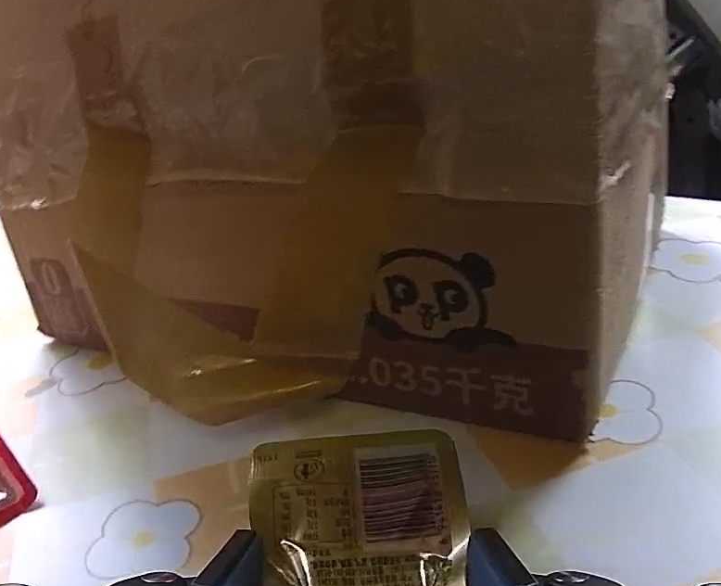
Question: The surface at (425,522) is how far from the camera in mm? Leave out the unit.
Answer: 137

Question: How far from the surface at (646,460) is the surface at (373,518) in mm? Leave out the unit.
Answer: 110

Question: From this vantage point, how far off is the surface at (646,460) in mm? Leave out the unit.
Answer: 205

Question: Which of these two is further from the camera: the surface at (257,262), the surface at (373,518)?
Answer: surface at (257,262)

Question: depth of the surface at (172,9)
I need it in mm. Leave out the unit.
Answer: 206

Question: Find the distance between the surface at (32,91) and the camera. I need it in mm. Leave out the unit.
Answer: 255

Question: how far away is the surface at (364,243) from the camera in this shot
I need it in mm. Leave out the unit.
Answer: 198

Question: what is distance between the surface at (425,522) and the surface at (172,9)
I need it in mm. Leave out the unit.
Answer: 171

